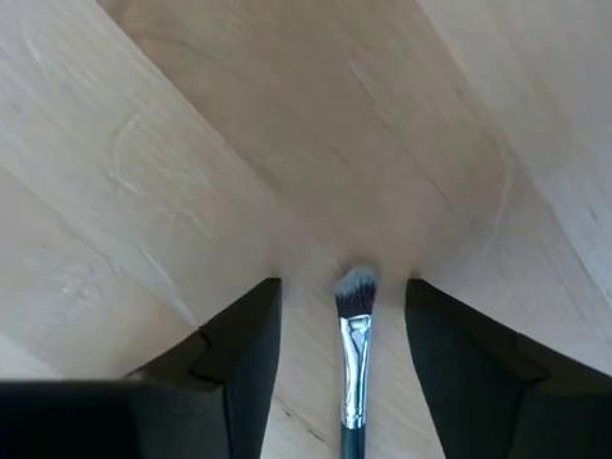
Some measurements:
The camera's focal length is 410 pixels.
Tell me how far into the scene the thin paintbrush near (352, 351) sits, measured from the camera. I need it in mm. 115 millimeters
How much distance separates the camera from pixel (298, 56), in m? 0.082 meters
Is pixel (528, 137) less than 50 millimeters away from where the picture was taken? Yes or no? no
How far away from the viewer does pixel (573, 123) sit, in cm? 8.5 centimeters
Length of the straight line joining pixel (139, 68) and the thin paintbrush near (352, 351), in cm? 8.7 centimeters
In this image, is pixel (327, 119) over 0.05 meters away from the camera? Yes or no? yes
